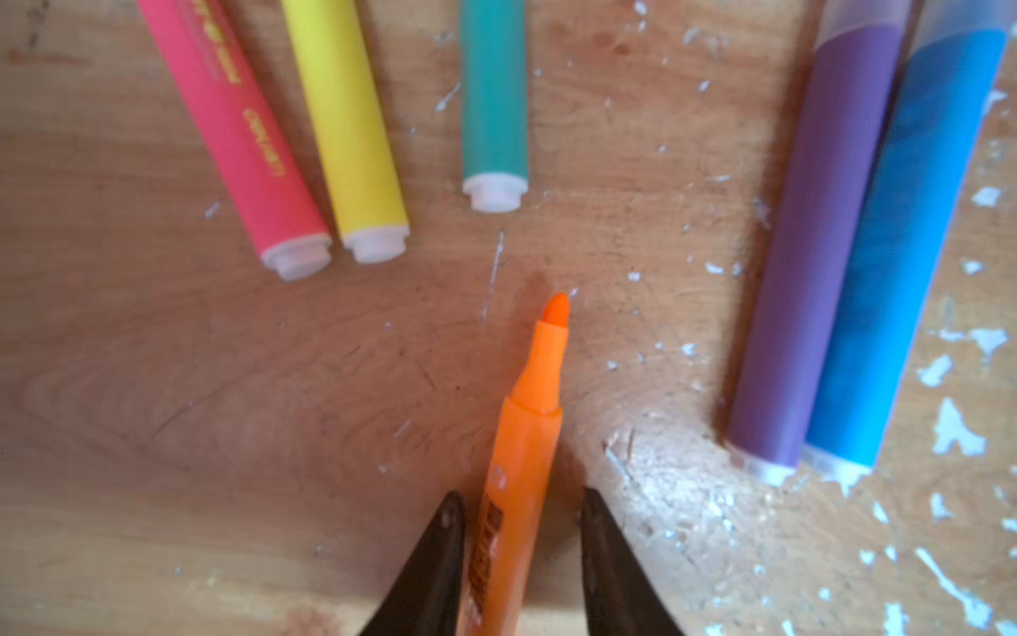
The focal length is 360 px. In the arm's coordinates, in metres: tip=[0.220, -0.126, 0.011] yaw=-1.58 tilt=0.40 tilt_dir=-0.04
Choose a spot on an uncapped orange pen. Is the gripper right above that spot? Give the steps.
Uncapped orange pen: pixel (527, 440)
Going straight down, the gripper lands at: (514, 512)
Error right in the picture ≈ 0.003 m
Error up in the picture ≈ 0.022 m
Picture right, in the arm's axes = (cos(yaw), sin(yaw)) = (cos(-1.58), sin(-1.58)) = (-0.009, -1.000)
Picture up, in the arm's axes = (-sin(yaw), cos(yaw)) = (1.000, -0.009)
Move = error right × picture right + error up × picture up = 0.003 × (-0.009, -1.000) + 0.022 × (1.000, -0.009) = (0.022, -0.003) m
New position = tip + move = (0.220, -0.126) + (0.022, -0.003) = (0.242, -0.129) m
Distance to move = √(0.022² + (-0.003)²) = 0.022 m
Lined up (within 0.02 m)? 0.022 ≥ 0.02, so no
